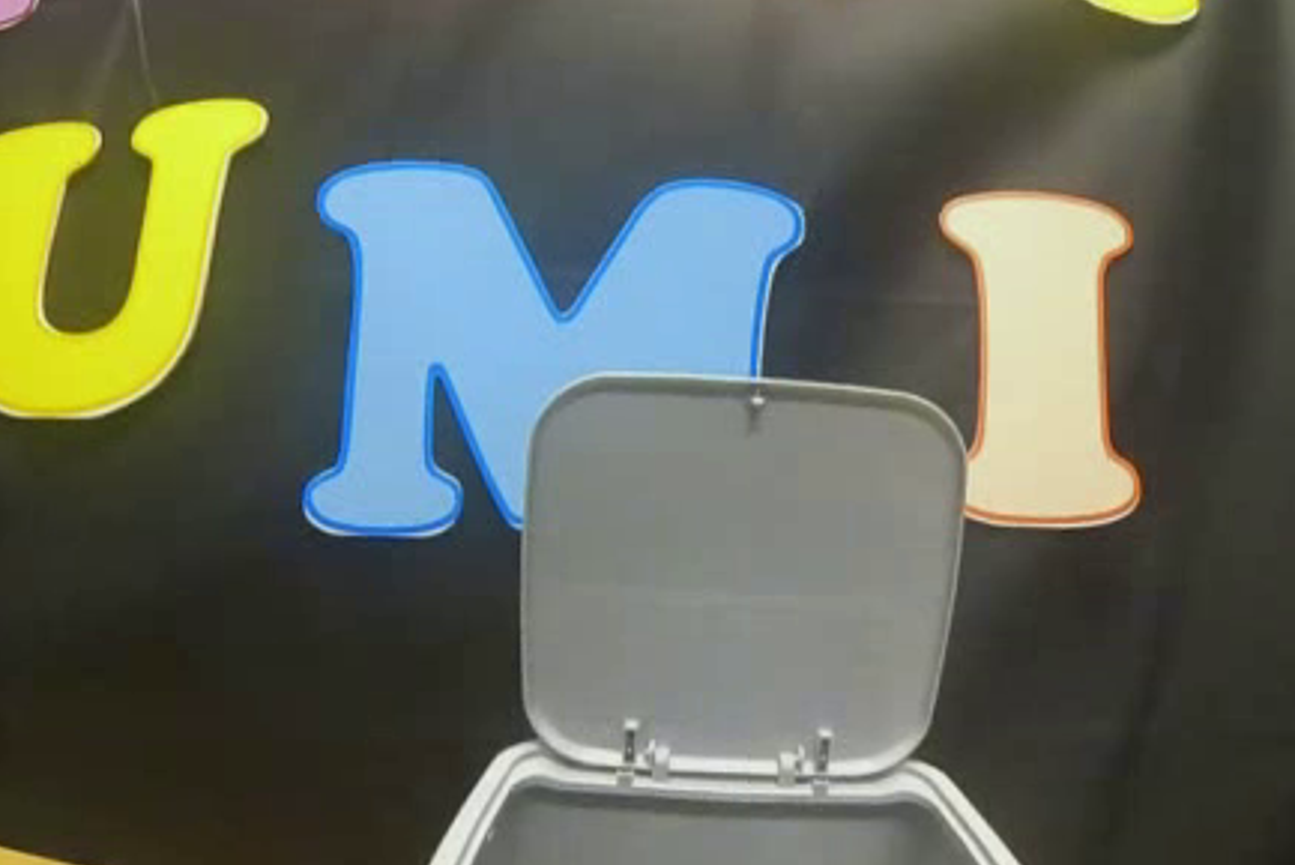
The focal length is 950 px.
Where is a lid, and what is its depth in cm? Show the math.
Position in the image: (743, 504)
Endpoints: (525, 569), (952, 585)
Size in the image = sqrt((952 - 525)^2 + (585 - 569)^2) = 427 px
Physical size ≈ 19.6 cm
Distance from the camera = focal length * physical size / size in the image = 950 * 19.6 / 427 = 43.6 cm
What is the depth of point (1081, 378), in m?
0.694
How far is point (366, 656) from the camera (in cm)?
66.3
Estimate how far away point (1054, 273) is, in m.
0.686
